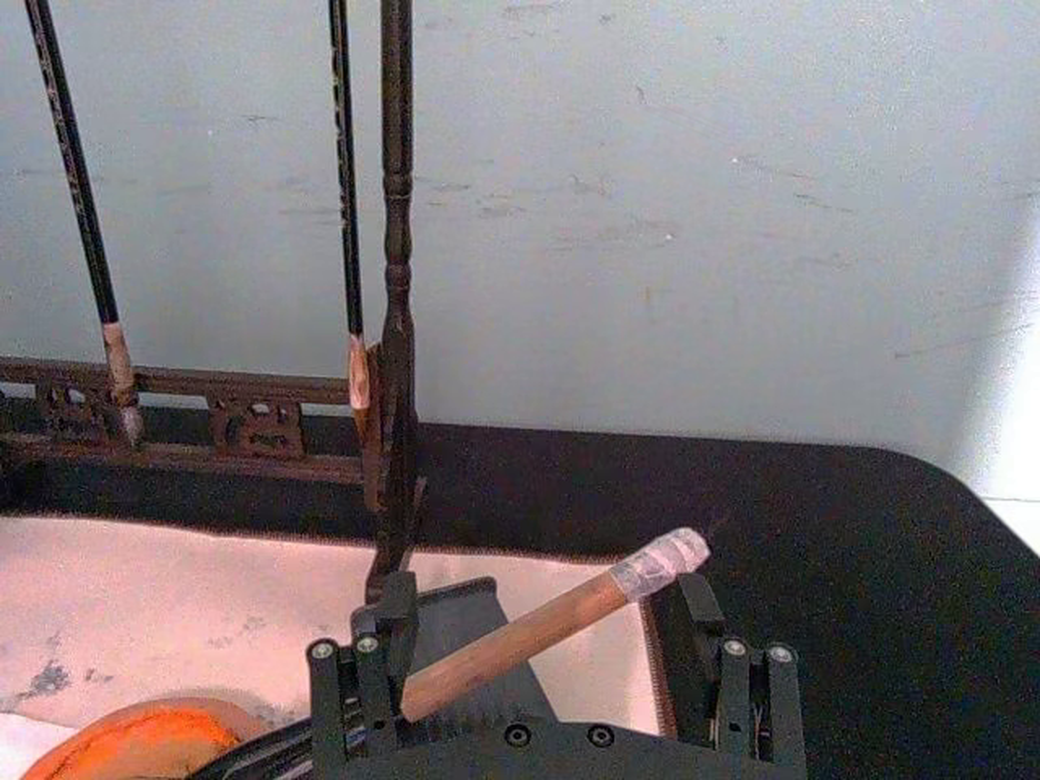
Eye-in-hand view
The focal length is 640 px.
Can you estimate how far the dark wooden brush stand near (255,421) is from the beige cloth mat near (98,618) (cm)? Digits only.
11.9

